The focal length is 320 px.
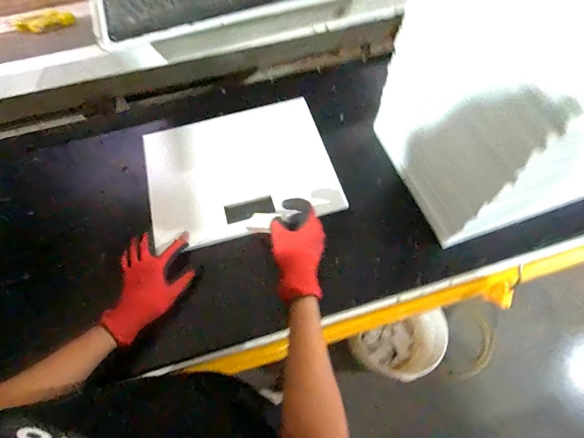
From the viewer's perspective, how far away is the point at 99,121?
0.78 meters

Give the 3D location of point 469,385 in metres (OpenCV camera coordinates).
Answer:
(0.898, 0.841, 1.628)

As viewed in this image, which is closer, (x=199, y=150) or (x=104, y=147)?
(x=199, y=150)

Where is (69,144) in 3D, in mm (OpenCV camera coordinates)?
(-532, -178, 773)

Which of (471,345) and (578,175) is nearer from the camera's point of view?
(578,175)

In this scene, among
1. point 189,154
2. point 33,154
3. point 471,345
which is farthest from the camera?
point 471,345

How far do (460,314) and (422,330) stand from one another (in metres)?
0.29

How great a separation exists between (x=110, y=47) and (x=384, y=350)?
1.31 meters

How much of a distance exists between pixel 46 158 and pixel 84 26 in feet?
1.05

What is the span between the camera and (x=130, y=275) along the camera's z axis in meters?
0.56

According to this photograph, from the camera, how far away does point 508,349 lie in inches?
64.84

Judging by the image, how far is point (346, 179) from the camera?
0.72 meters

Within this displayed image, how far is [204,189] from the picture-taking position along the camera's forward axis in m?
0.66

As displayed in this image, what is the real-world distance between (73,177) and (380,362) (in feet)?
4.02

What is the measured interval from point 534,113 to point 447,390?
176.0 centimetres

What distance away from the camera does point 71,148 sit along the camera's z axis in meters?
0.77

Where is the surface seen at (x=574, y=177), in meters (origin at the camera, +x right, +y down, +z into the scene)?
(0.562, -0.083, 0.641)

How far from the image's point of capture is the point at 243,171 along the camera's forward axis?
0.69 meters

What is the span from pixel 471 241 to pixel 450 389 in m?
1.44

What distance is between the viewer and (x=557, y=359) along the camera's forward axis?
1.50 metres

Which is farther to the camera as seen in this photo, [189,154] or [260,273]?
[189,154]

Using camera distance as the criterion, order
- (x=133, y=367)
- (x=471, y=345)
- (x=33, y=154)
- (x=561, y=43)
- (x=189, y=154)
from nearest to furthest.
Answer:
(x=133, y=367)
(x=189, y=154)
(x=33, y=154)
(x=561, y=43)
(x=471, y=345)

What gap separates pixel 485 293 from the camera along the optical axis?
0.74 metres
